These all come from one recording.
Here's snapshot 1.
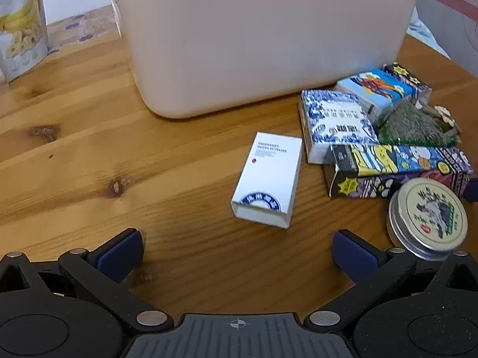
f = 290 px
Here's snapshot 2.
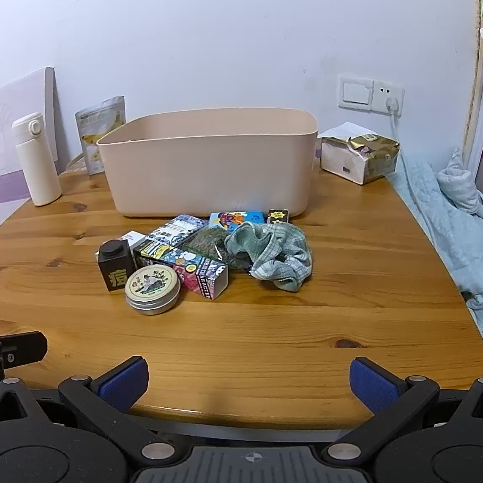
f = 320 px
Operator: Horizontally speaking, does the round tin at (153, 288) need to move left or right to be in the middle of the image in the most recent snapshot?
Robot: right
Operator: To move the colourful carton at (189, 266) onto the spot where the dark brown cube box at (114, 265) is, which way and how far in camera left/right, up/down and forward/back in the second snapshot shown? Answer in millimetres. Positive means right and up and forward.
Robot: (-77, 2, -7)
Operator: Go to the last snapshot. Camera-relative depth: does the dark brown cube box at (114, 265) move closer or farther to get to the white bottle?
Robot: farther
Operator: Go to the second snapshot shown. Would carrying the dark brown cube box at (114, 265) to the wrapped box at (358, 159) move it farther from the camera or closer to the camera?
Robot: farther
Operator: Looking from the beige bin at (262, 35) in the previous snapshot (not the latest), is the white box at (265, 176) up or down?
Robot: down
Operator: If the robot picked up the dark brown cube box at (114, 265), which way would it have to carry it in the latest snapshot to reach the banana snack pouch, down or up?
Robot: up
